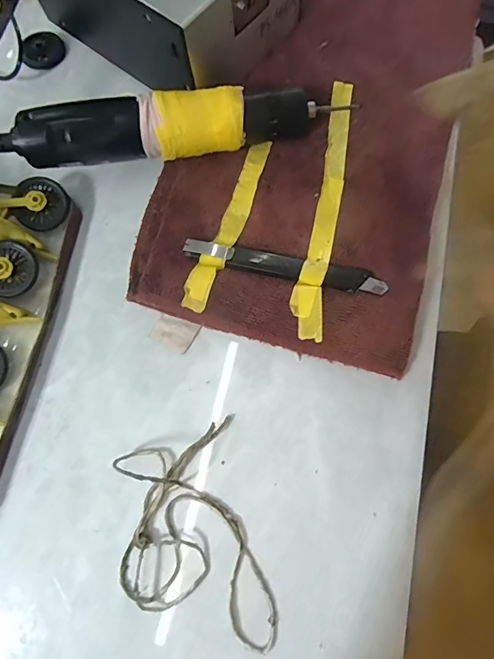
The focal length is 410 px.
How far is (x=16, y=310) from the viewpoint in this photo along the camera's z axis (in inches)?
10.80

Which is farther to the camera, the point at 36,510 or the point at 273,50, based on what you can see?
the point at 273,50

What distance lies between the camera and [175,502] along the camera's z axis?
25.3cm

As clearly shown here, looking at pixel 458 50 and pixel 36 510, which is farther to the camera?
pixel 458 50

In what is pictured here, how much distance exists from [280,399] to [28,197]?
22.5 cm

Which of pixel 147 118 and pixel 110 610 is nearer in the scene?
pixel 110 610

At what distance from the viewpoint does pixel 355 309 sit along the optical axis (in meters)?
0.271

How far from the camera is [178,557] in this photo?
0.244m

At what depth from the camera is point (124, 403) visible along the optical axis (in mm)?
272

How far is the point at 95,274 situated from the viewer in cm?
30.0

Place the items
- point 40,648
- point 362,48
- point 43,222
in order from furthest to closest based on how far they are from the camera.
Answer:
point 362,48 → point 43,222 → point 40,648

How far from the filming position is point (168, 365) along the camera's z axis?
278 mm

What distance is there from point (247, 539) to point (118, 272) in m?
0.201

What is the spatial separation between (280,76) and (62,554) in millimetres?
380

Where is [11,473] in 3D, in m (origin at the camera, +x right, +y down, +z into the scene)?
(-0.153, 0.093, 0.263)

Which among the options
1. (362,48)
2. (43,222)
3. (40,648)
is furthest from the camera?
(362,48)

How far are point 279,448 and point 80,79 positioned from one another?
345 mm

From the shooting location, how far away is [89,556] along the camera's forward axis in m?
0.251

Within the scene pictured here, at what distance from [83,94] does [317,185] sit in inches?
8.59

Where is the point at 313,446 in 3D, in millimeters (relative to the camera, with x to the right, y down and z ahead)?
(43, 75, 261)

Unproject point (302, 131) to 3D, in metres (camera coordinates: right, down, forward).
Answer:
(0.043, -0.151, 0.310)

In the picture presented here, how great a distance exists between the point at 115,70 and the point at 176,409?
0.935 ft

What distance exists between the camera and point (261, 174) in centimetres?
30.6
